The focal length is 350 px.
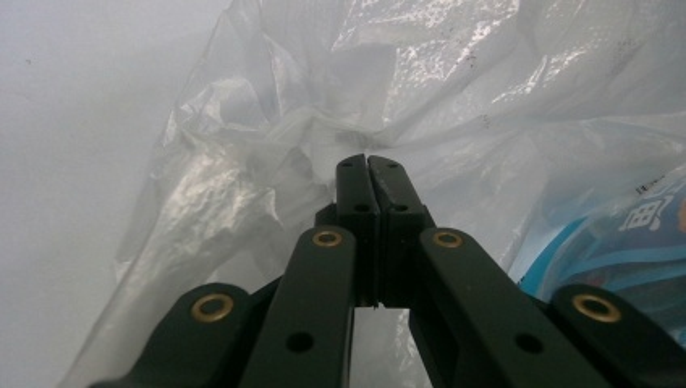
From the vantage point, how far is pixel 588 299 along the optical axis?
6.1 centimetres

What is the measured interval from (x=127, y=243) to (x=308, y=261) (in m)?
0.067

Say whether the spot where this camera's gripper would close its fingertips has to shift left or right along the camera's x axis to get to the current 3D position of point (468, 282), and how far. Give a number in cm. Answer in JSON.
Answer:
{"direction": "right", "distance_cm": 1.8}

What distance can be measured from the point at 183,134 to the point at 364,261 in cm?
7.6

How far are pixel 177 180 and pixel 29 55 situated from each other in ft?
0.259

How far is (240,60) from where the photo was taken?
0.141 meters

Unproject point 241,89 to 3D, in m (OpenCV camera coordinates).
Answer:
(-0.039, -0.040, 0.134)

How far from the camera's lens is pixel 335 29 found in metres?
0.148

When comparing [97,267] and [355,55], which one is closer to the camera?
[97,267]

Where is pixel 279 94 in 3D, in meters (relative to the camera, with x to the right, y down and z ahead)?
(-0.025, -0.039, 0.137)

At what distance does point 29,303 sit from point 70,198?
0.105 feet

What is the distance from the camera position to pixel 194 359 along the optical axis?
0.164 ft

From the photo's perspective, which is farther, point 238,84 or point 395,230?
point 238,84

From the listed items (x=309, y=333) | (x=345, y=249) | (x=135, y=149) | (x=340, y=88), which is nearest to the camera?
(x=309, y=333)

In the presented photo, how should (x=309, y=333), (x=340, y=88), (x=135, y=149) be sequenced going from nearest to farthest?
(x=309, y=333)
(x=135, y=149)
(x=340, y=88)

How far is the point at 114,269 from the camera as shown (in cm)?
10.2

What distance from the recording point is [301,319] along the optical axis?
0.056 meters

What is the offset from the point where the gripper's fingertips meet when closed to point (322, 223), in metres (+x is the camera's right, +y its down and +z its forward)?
(-0.010, 0.012, -0.017)

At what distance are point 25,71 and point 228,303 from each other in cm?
12.7

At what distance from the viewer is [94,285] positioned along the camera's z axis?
10.2cm

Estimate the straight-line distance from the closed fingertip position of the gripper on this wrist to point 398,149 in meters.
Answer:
0.042

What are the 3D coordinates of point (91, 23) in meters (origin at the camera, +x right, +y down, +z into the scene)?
(-0.100, -0.068, 0.139)

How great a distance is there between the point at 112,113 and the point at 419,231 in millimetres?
116

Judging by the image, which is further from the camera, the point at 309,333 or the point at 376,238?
the point at 376,238

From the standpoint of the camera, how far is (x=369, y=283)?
0.087 m

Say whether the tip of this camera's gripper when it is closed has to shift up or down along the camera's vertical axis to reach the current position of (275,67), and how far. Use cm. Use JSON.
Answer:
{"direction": "up", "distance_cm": 4.7}

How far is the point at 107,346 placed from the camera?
93 mm
